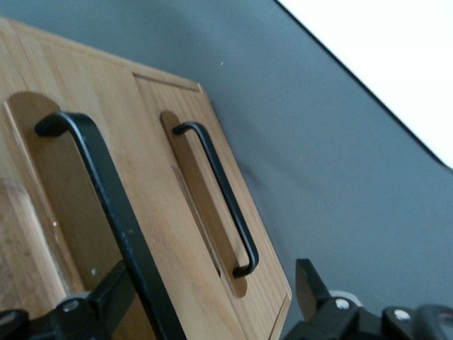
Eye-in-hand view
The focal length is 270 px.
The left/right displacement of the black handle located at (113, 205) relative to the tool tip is 5.3 centimeters left.
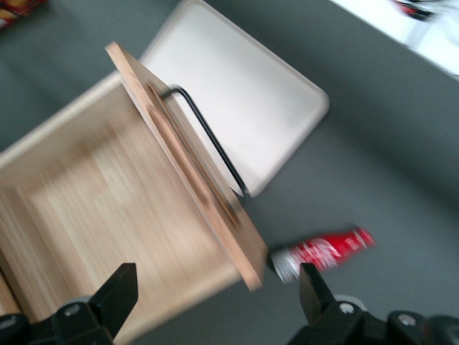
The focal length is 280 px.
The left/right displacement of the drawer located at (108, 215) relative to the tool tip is 16.6 centimeters left.
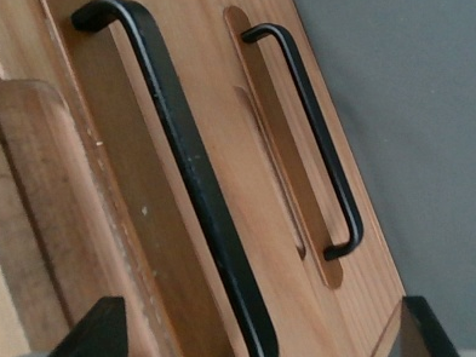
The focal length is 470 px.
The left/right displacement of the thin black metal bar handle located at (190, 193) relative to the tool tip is 2.9 centimeters left.
